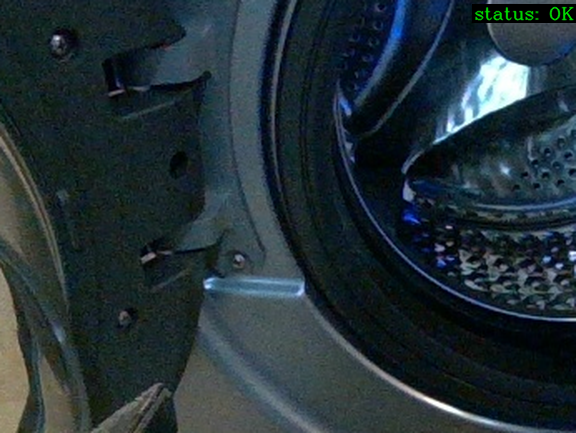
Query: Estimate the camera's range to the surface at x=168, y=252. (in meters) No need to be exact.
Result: 0.34 m
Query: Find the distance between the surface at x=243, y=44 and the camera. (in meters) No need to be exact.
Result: 0.32 m
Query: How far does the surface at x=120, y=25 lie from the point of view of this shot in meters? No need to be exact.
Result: 0.27 m
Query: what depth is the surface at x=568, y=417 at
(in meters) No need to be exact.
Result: 0.40 m
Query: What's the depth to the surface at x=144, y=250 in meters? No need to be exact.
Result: 0.32 m
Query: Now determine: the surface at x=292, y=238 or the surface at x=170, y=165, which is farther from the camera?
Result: the surface at x=292, y=238
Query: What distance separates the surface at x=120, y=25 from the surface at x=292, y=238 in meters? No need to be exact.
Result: 0.14 m
